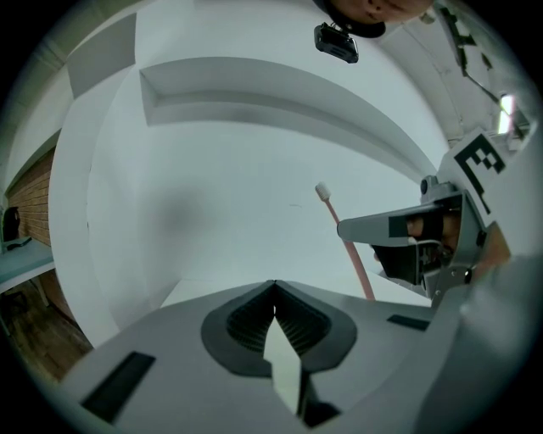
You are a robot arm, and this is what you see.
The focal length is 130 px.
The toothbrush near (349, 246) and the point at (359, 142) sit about 63.0 cm from each other.
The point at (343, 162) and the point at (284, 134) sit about 27.1 cm from each other.
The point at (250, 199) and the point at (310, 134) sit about 33.7 cm from each other.
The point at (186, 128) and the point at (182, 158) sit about 10.9 cm from each other.
